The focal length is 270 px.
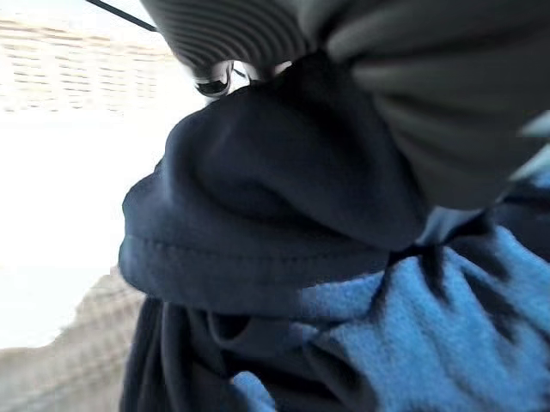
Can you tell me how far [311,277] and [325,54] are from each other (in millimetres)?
56

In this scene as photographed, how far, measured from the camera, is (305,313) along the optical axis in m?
0.07

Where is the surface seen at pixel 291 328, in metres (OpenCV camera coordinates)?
(0.003, 0.028, 0.071)

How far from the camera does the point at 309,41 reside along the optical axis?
65mm

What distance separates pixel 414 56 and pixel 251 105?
39 millimetres

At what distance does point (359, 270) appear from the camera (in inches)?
2.76

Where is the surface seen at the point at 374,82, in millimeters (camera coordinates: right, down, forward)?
(18, -28, 53)

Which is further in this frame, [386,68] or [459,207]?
[459,207]

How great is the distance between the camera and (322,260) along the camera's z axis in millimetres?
68

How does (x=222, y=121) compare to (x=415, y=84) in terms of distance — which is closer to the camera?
(x=415, y=84)

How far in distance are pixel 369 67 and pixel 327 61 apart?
0.02m

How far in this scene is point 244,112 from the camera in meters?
0.07

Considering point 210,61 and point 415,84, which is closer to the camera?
point 415,84

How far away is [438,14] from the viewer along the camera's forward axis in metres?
0.04

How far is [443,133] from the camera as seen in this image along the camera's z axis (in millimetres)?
55

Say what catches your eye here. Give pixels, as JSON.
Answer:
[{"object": "cloth", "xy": [284, 258]}]

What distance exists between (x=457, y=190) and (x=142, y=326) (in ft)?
0.37

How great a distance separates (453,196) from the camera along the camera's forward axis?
2.84 inches
